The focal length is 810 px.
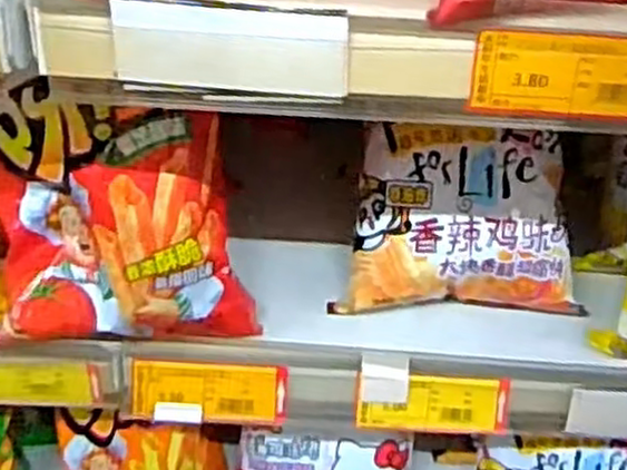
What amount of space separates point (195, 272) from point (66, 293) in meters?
0.080

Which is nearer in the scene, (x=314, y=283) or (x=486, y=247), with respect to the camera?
(x=486, y=247)

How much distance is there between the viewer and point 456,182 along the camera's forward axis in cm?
50.9

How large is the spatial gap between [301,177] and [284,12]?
423 mm

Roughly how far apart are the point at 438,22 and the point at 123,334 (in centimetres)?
27.8

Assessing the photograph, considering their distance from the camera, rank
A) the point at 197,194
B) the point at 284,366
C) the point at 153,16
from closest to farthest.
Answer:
the point at 153,16 → the point at 197,194 → the point at 284,366

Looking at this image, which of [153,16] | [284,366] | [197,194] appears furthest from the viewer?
[284,366]

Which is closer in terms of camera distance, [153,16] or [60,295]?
[153,16]

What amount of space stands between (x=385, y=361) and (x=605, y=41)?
0.253 meters

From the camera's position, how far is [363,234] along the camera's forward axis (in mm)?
530

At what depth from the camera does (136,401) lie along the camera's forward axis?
0.539 meters

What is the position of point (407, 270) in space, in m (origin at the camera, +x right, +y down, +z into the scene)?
(0.060, 0.023, 0.517)

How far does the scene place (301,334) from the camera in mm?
535

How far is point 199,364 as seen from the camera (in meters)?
0.528

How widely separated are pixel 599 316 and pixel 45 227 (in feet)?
1.198

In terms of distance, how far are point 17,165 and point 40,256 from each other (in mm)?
61

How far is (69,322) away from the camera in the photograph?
50.4cm

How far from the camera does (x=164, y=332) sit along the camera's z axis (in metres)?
0.513

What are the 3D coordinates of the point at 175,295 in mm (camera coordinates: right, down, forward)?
(-82, 36, 494)

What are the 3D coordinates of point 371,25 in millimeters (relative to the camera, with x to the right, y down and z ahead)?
(26, -93, 356)

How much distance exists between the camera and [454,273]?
1.684ft

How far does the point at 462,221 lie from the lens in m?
0.510

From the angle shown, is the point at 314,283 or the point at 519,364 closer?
the point at 519,364
